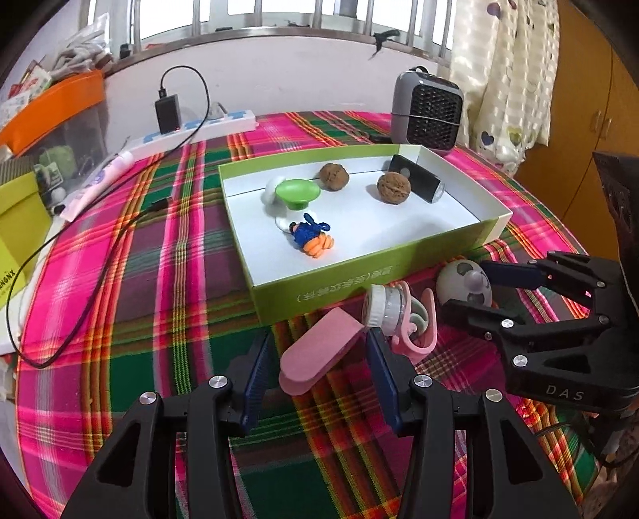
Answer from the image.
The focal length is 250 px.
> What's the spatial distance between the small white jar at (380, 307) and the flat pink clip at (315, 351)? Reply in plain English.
About 3.8 cm.
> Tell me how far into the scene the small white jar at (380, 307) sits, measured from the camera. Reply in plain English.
Roughly 11.7 cm.
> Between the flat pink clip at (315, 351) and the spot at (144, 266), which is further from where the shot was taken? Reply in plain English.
I'd go with the spot at (144, 266).
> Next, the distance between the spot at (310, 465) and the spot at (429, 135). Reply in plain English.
roughly 39.2 cm
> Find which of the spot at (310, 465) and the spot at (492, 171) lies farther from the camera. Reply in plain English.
I think the spot at (492, 171).
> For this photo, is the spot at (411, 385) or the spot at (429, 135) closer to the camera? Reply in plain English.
The spot at (411, 385).
